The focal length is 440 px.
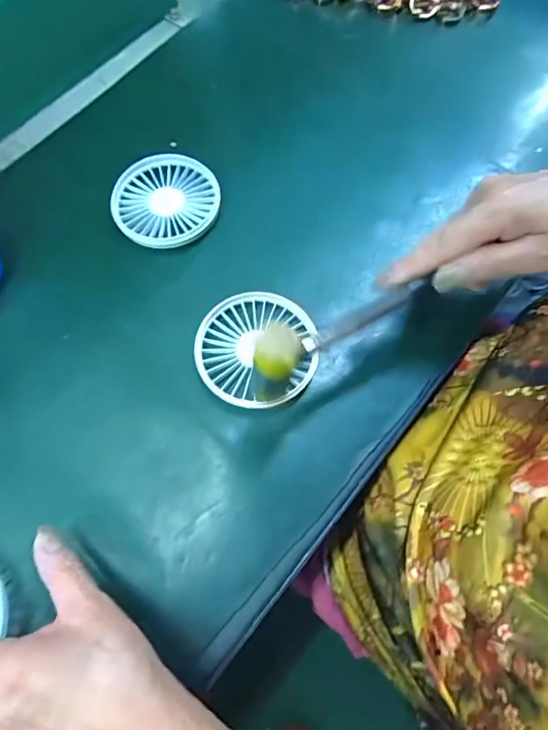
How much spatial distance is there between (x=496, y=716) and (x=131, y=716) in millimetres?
164

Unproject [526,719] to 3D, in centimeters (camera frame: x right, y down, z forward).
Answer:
(10.3, 14.4, 18.5)

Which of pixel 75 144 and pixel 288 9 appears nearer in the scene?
pixel 75 144

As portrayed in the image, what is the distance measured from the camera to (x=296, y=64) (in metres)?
0.414

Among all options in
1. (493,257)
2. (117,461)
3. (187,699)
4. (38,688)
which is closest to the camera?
(38,688)

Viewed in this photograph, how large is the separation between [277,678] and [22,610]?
834 millimetres

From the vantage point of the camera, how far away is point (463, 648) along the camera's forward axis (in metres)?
0.217

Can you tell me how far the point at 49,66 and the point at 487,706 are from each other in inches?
28.65

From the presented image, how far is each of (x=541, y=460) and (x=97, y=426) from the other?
0.904ft

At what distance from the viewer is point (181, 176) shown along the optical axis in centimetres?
37.7

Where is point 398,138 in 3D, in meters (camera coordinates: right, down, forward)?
(0.132, -0.241, 0.466)

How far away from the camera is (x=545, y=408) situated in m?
0.235

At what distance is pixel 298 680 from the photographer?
3.080 ft

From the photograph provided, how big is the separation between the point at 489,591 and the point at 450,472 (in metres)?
0.066

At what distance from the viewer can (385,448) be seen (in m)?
0.318

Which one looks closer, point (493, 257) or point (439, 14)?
point (493, 257)

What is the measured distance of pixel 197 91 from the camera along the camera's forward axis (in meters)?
0.409

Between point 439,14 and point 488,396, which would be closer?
point 488,396

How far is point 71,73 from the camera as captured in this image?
0.531 meters

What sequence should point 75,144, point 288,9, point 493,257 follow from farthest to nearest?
point 288,9
point 75,144
point 493,257

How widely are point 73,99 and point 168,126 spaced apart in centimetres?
9.4

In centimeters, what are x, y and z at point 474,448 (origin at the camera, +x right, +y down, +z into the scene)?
(11.4, 4.7, 25.4)

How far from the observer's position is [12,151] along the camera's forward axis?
0.385 meters
